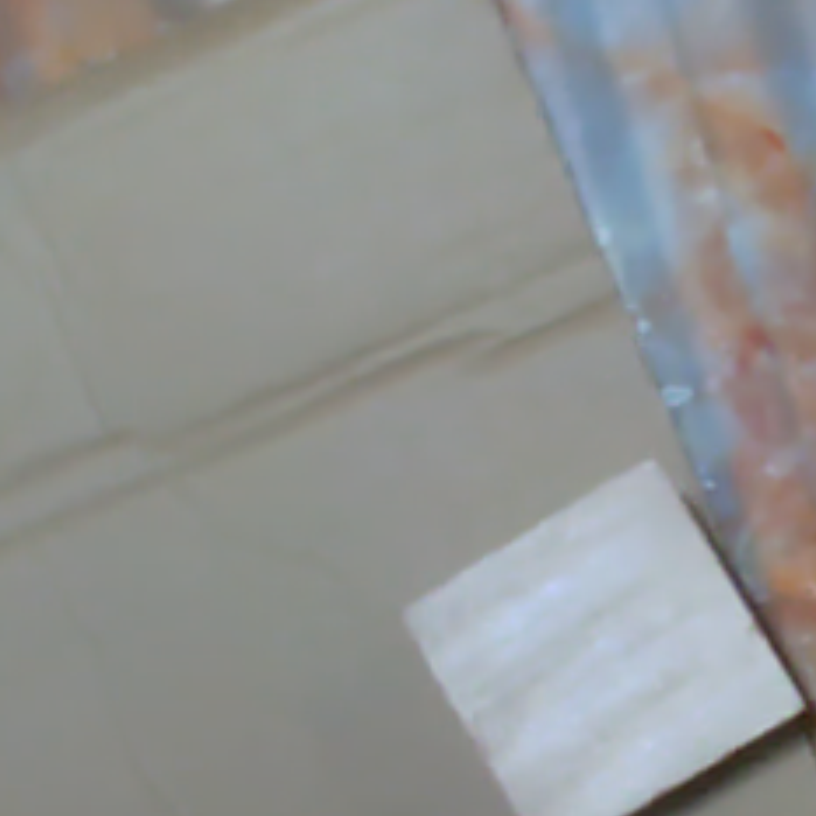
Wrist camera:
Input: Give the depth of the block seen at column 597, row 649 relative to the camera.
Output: 31.2 cm.
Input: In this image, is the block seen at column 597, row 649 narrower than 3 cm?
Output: No.
